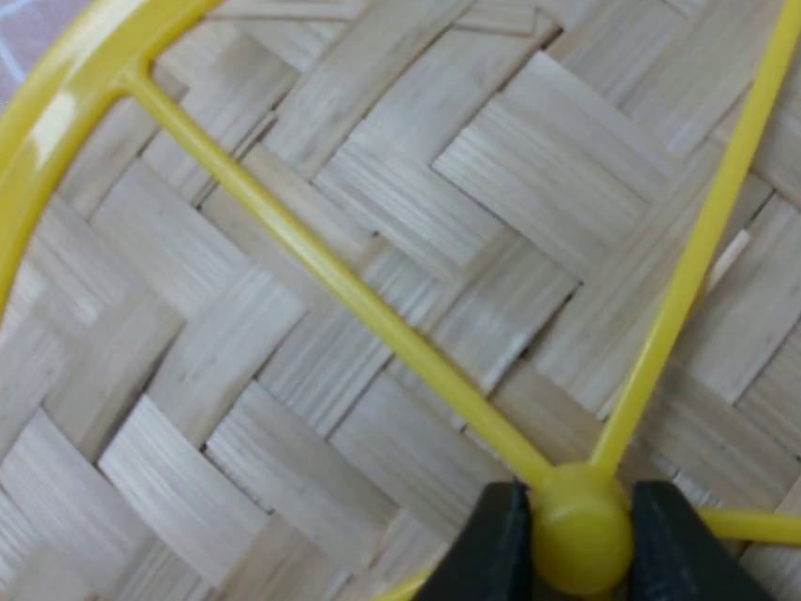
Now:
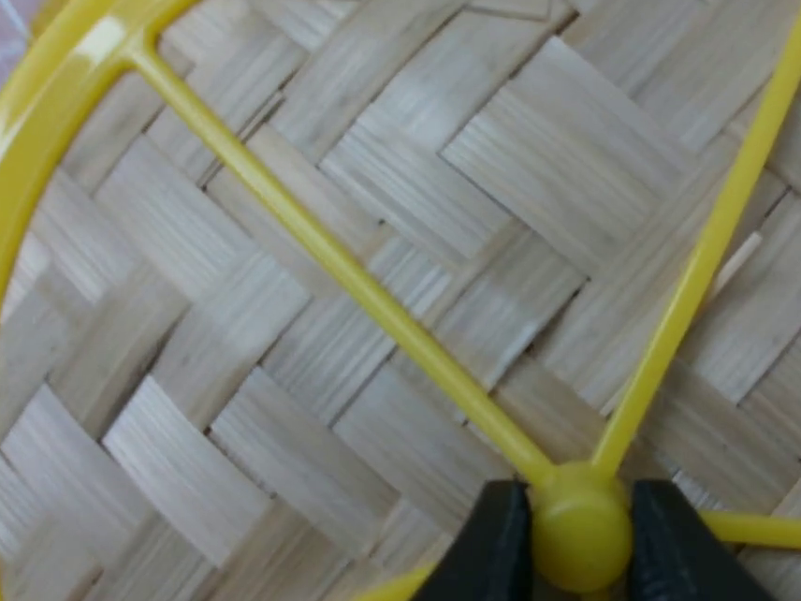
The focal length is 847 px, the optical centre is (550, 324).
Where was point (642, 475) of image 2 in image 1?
moved
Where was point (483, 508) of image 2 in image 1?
on the gripper
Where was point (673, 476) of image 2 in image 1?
moved
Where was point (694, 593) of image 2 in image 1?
on the gripper
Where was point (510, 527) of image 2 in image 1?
on the gripper
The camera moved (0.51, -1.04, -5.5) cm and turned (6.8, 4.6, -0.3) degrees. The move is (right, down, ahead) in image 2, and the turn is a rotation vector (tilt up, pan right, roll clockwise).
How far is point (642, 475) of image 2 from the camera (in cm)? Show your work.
In image 1: it moved, so can't triangulate
Estimated depth ≈ 12.5 cm
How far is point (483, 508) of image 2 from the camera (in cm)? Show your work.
In image 1: it moves with the camera, so can't triangulate
Estimated depth ≈ 10.5 cm
